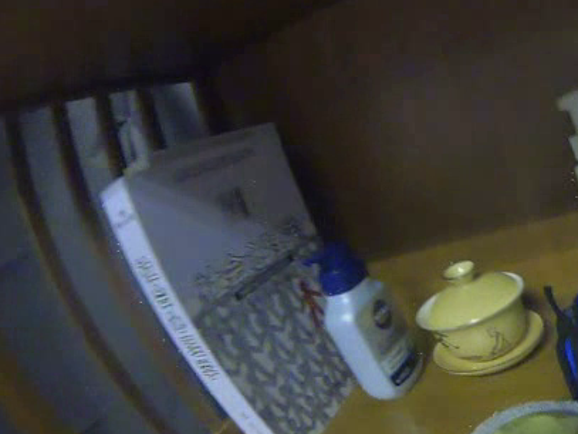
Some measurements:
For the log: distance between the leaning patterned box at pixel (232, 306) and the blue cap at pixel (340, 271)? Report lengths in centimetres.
around 8.2 centimetres
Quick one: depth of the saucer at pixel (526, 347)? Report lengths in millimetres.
around 278 millimetres
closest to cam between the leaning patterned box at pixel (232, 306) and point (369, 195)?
the leaning patterned box at pixel (232, 306)
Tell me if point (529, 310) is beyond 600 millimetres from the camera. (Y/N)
N
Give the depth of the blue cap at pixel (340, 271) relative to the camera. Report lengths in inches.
around 12.9 inches
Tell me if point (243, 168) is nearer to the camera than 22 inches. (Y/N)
Y
